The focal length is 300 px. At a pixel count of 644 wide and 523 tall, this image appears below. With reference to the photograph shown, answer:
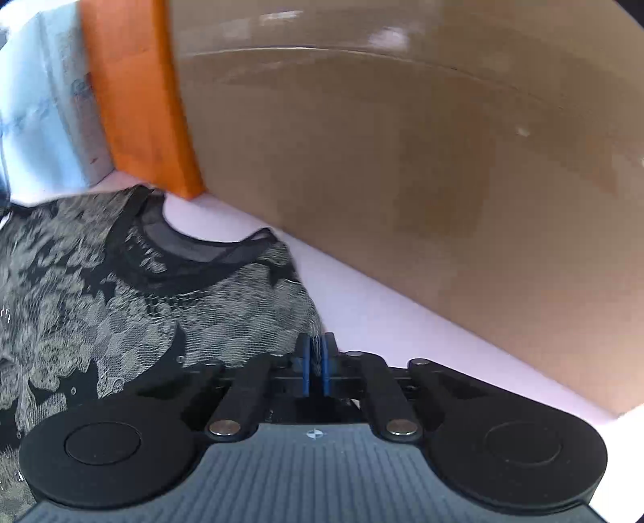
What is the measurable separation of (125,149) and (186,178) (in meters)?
0.127

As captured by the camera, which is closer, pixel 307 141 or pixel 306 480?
pixel 306 480

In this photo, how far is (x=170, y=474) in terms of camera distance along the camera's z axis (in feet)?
0.130

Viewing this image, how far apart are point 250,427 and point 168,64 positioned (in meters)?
0.262

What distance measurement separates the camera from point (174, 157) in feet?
0.811

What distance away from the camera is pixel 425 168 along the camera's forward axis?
0.419ft

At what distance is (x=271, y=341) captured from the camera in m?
0.162

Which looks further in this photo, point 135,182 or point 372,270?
point 135,182

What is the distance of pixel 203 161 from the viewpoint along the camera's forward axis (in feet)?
0.807

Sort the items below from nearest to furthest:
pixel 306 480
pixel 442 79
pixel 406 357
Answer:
1. pixel 306 480
2. pixel 442 79
3. pixel 406 357

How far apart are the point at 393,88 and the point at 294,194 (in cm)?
10.3

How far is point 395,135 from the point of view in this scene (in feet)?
0.417

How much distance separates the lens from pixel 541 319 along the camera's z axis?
12.5 cm

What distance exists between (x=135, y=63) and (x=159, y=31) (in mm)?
50

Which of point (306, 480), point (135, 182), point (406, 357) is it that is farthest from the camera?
point (135, 182)

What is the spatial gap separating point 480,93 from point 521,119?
1.9 cm

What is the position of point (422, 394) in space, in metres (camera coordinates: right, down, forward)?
(0.029, 0.034, 0.070)

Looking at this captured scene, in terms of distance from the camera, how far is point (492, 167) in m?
0.105

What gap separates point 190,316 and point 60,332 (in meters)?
0.114

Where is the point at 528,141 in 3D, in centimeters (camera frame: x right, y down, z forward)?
(8.5, -4.9, 8.7)

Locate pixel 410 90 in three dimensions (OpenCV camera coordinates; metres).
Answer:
(0.043, -0.076, 0.108)

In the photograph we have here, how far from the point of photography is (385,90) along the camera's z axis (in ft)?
0.377
